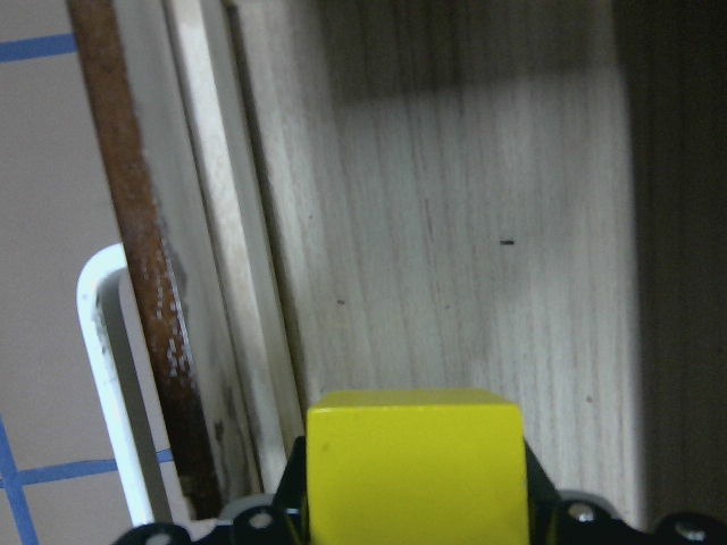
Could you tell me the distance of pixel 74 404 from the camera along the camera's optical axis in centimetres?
33.4

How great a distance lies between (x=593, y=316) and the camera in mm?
205

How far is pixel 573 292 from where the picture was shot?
0.202m

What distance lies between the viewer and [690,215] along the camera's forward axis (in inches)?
7.79

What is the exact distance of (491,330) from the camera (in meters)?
0.204

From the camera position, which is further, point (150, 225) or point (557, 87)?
point (557, 87)

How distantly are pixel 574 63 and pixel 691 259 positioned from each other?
0.286ft

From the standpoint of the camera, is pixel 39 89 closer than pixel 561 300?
No

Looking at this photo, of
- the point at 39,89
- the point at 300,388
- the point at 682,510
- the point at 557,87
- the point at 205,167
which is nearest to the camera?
the point at 205,167

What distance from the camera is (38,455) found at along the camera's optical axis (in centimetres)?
34.0

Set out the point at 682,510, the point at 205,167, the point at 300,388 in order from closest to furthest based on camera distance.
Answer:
the point at 205,167 < the point at 300,388 < the point at 682,510

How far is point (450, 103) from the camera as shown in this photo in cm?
18.4

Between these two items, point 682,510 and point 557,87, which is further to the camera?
point 682,510

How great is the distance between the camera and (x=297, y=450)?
0.142 metres

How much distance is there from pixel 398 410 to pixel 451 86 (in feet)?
0.372

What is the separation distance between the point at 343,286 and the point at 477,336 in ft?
0.181

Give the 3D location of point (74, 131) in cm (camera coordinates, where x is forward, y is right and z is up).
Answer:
(29.5, -16.6, 7.8)

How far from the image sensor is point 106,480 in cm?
34.8

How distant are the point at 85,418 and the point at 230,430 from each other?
25.4 centimetres

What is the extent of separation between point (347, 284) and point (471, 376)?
0.061 metres

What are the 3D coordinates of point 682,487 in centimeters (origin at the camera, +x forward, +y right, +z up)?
(22.6, 13.2, -9.2)

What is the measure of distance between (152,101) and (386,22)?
3.68 inches

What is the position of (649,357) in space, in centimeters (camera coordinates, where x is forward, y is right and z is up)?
(21.0, 10.9, -3.4)
